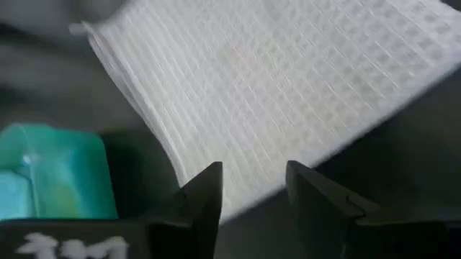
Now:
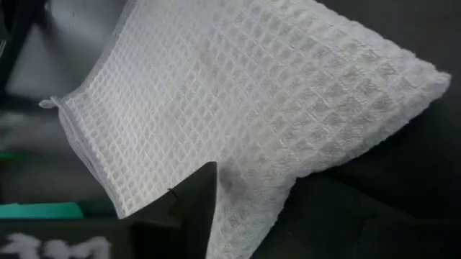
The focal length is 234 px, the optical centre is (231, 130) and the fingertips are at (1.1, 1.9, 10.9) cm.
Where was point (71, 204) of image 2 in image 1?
[96, 139]
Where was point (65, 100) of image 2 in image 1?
[99, 27]
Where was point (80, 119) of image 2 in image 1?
[117, 48]
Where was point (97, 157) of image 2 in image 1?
[136, 88]
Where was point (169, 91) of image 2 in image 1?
[225, 31]
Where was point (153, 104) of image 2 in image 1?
[203, 41]
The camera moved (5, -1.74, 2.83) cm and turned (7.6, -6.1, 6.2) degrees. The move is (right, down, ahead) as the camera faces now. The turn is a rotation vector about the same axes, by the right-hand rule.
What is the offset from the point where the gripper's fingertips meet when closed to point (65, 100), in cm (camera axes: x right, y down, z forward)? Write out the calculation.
In image 1: (99, 27)
Lens distortion: small
Without the rotation = (99, 27) rotated by (-7.6, 6.1, -6.2) degrees = (127, 78)
Shift in x = 127 − 65 = 62 px
Pixels from centre = 127 − 231 = -104 px
Depth = (focal length × move right − pixels from centre × move ahead) / shift = (234 × 5 − (-104) × 2.83) / 62 = (1170 − (-294.32)) / 62 = 1464.32 / 62 = 23.6 cm
Right of the camera ≈ -16.9 cm
Down from the camera ≈ -3.1 cm
From the fingertips = (right, down, depth) − fingertips = (-16.9, -3.1, 23.6) − (1.1, 1.9, 10.9) = (-18.0, -5.0, 12.7) cm
Is that point where the fingertips would close? no
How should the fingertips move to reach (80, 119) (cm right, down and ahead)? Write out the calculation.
In image 1: (117, 48)
Lens distortion: small
Without the rotation = (117, 48) rotated by (-7.6, 6.1, -6.2) degrees = (144, 95)
Shift in x = 144 − 80 = 64 px
Pixels from centre = 144 − 231 = -87 px
Depth = (focal length × move right − pixels from centre × move ahead) / shift = (234 × 5 − (-87) × 2.83) / 64 = (1170 − (-246.21)) / 64 = 1416.21 / 64 = 22.1 cm
Right of the camera ≈ -14.4 cm
Down from the camera ≈ -1.1 cm
From the fingertips = (right, down, depth) − fingertips = (-14.4, -1.1, 22.1) − (1.1, 1.9, 10.9) = (-15.5, -3.0, 11.2) cm
Is that point where the fingertips would close? no
